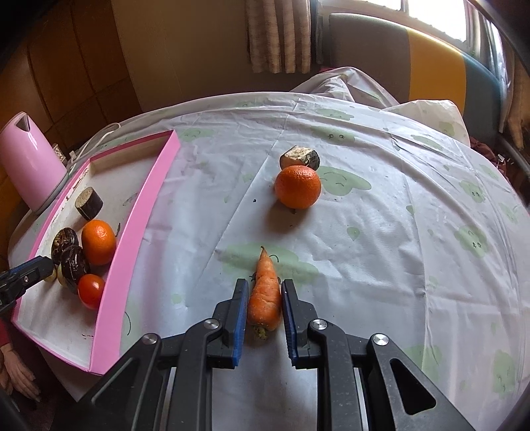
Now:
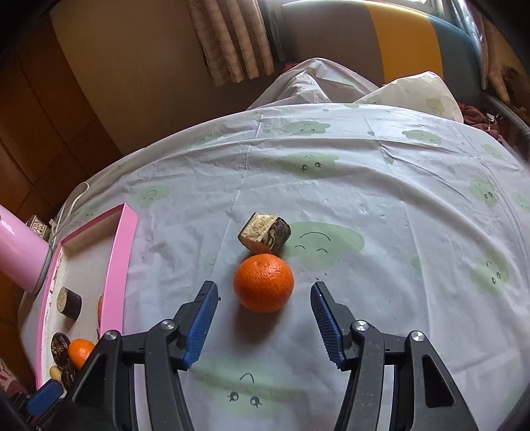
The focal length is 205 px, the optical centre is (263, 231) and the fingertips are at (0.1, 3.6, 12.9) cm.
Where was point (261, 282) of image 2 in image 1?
[301, 178]
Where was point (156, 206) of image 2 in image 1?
[199, 140]
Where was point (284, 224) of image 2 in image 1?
[317, 156]
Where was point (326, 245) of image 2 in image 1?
[343, 182]
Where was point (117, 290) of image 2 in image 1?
[152, 190]
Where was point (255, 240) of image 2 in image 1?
[295, 159]
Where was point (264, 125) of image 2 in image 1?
[300, 105]
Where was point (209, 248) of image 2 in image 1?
[249, 170]
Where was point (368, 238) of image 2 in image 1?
[374, 185]
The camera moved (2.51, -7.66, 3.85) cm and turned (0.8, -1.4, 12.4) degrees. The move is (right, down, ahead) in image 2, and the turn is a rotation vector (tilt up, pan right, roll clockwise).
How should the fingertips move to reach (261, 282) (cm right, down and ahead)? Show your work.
Match in image 1: (301, 178)
Lens distortion: small
Corrected for the turn = (301, 178) rotated by (-0.8, 1.4, -12.4) degrees = (294, 173)
Disparity in y = 173 - 282 = -109 px
Pixels from centre = 173 - 231 = -58 px
Depth = (focal length * move down - pixels from centre * move ahead) / disparity = (205 * (-7.66) - (-58) * 3.85) / (-109) = (-1570.3 - (-223.3)) / (-109) = -1347 / (-109) = 12.4 cm
Right of the camera = (x - centre x) * depth / focal length = (261 - 263) * 12.4 / 205 = -0.1 cm
Down from the camera = (y - centre y) * depth / focal length = (282 - 231) * 12.4 / 205 = 3.1 cm
From the fingertips = (right, down, depth) - fingertips = (-0.1, 3.1, 12.4) - (0.1, 3.6, 12.9) = (-0.2, -0.5, -0.5) cm
Between the fingers? yes
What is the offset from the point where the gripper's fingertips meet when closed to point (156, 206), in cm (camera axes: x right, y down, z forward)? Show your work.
Match in image 1: (199, 140)
Lens distortion: too large to triangulate
Depth by eye: about 24.1 cm
Right of the camera: about -14.0 cm
Down from the camera: about -3.4 cm
From the fingertips = (right, down, depth) - fingertips = (-14.0, -3.4, 24.1) - (0.1, 3.6, 12.9) = (-14.1, -7.0, 11.2) cm
Between the fingers? no
